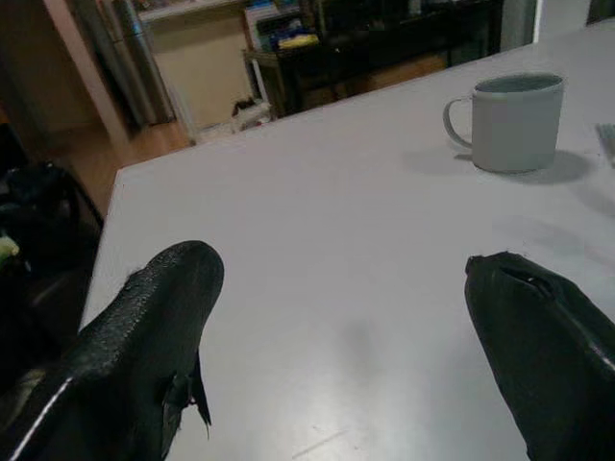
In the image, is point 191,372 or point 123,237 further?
point 123,237

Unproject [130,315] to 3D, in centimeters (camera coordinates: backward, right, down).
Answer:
(-6.5, -3.0, 1.4)

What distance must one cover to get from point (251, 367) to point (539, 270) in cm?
20.2

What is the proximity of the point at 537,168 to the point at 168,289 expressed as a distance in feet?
1.383

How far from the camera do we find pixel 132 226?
453mm

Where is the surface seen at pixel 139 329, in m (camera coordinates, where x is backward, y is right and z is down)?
(-0.063, -0.028, 0.016)

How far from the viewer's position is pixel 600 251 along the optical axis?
28.3 centimetres

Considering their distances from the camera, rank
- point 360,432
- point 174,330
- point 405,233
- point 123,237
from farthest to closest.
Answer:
point 123,237 → point 405,233 → point 360,432 → point 174,330

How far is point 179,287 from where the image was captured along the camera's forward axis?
7.7cm

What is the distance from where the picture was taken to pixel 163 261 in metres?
0.082

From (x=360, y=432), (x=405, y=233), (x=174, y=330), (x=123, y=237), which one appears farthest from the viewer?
(x=123, y=237)

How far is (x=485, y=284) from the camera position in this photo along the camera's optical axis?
0.090m

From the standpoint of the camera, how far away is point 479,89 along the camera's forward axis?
15.28 inches

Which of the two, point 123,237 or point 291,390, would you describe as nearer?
point 291,390

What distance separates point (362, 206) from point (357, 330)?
0.166 metres

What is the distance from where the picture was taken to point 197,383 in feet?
0.280

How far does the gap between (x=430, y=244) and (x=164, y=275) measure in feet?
0.908

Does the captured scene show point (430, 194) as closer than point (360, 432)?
No

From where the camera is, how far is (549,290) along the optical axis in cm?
7.2

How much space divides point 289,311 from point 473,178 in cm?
24.8

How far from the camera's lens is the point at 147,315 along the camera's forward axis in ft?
0.217

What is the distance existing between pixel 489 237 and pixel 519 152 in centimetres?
12.0

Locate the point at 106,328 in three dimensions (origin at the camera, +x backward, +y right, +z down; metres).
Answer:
(-0.062, -0.033, 0.016)
